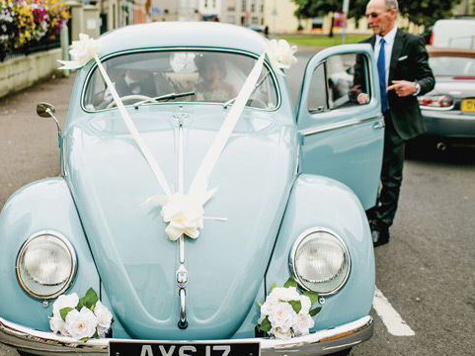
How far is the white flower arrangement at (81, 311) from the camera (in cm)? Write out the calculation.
Opposite edges: (49, 318), (112, 318)
Physical size ≈ 28.0 cm
Size in pixels = 112 − 49 = 63 px
Focal length ≈ 540 px
Depth = focal length × physical size / size in pixels = 540 × 28.0 / 63 = 240.0 cm
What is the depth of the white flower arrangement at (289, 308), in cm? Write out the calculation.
Opposite edges: (260, 307), (322, 307)
Physical size ≈ 27.3 cm
Size in pixels = 322 − 260 = 62 px
Depth = focal length × physical size / size in pixels = 540 × 27.3 / 62 = 237.8 cm
